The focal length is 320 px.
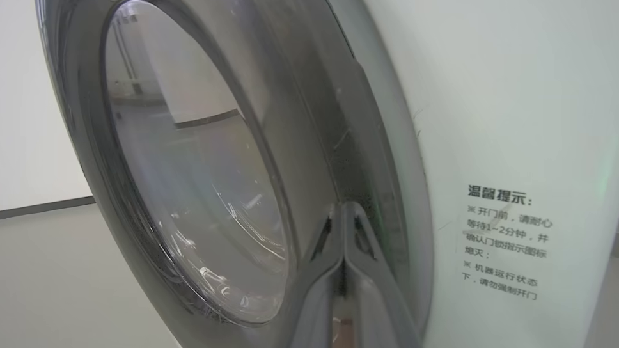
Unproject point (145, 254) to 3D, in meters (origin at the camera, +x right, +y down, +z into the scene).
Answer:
(-0.218, 0.107, 0.427)

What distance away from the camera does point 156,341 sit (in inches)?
31.03

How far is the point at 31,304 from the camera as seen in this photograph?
1039 mm

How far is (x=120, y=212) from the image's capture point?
41.2cm

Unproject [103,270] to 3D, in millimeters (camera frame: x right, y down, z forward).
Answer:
(-739, 347, 1155)

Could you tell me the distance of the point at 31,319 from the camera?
0.96 metres

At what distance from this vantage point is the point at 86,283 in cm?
109.8

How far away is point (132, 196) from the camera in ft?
1.34

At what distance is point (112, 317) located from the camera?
0.91 metres

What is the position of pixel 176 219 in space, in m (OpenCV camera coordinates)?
(-0.166, 0.058, 0.404)

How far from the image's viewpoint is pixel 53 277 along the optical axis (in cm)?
114.9

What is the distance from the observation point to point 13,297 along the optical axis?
107.3 centimetres
